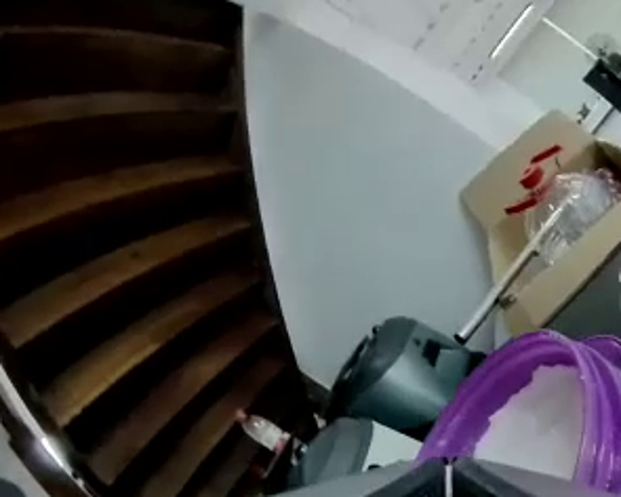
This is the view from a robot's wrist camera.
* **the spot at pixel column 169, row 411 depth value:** 1.3 metres
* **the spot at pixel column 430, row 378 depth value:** 1.1 metres
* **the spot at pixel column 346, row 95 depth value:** 1.5 metres
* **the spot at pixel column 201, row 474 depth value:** 1.4 metres
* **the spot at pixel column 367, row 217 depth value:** 1.5 metres
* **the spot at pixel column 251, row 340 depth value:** 1.7 metres
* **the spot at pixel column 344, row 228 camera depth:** 1.6 metres
